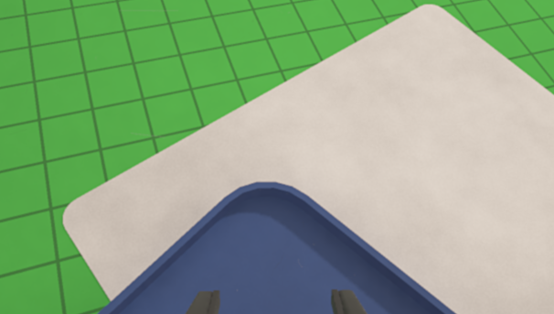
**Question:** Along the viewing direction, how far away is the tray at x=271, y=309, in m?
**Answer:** About 0.198 m.

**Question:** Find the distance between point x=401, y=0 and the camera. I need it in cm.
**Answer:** About 32.0 cm.

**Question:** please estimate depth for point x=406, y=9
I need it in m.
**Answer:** About 0.316 m.

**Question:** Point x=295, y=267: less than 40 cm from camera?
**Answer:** Yep.

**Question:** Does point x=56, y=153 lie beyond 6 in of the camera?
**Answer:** Yep.

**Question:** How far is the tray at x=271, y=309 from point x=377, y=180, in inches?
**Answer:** About 3.4 in.

